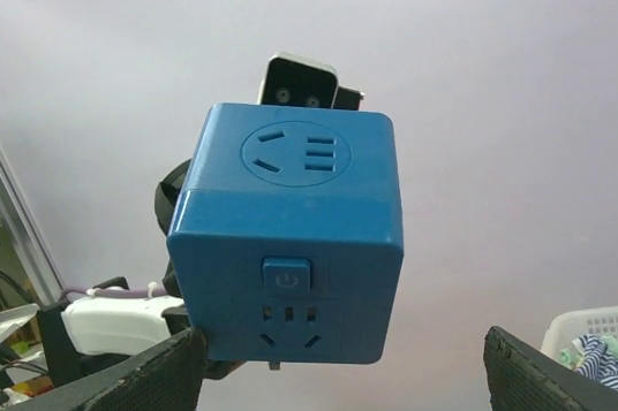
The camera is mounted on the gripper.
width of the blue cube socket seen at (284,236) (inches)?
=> 2.3 inches
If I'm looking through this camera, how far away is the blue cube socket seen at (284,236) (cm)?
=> 12.2 centimeters
